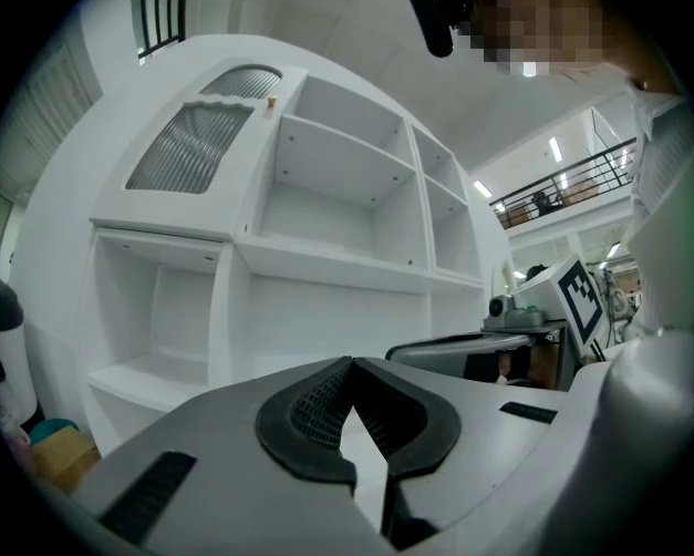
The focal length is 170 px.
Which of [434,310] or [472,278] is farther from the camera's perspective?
[434,310]

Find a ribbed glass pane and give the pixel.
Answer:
(200, 143)

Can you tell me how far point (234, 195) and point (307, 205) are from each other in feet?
1.126

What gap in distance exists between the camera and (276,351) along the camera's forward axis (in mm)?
420

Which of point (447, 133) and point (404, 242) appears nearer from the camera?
point (404, 242)

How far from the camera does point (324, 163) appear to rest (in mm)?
419

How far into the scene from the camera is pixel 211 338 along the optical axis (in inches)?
7.18

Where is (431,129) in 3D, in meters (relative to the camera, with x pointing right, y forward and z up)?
(2.158, 3.153, 3.829)

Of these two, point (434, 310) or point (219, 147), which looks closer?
point (219, 147)

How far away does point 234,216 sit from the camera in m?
0.203

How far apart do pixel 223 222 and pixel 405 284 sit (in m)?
0.446

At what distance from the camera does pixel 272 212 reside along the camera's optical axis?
1.559ft

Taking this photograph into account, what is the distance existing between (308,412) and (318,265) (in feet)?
0.885

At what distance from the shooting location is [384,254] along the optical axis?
542 millimetres

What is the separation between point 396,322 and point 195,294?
64.0cm

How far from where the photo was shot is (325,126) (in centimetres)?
31.6

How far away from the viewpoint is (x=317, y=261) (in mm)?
295

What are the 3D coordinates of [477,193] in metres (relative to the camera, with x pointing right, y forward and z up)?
(1.264, 1.268, 0.819)
